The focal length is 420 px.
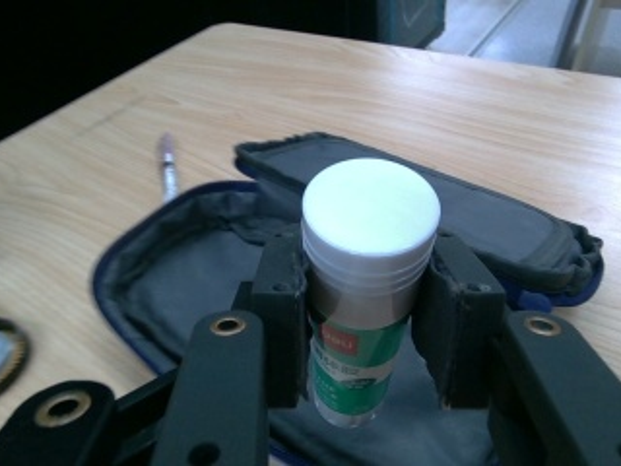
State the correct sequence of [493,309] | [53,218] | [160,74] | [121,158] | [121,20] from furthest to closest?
[121,20] → [160,74] → [121,158] → [53,218] → [493,309]

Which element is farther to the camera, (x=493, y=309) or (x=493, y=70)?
(x=493, y=70)

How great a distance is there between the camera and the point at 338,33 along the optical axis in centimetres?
130.8

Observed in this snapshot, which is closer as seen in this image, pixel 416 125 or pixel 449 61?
pixel 416 125

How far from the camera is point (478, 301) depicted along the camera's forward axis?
0.238 ft

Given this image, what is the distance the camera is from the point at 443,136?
33.3cm

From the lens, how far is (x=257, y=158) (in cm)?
26.6

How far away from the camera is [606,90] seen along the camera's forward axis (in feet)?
1.144

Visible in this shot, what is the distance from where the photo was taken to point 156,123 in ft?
1.364

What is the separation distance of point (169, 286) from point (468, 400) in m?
0.195

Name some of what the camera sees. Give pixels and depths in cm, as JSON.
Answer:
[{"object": "open case", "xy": [206, 282], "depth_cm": 24.5}]

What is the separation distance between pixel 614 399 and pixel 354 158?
0.246 meters

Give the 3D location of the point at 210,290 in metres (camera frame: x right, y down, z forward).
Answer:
(-0.056, 0.032, 0.240)

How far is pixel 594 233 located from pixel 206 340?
0.851 feet

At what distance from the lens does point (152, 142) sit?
39.2cm

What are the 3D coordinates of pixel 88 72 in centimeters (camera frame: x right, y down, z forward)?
(-38.7, -28.0, 74.6)

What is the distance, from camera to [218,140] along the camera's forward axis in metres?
0.377

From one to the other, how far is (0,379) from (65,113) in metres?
0.320
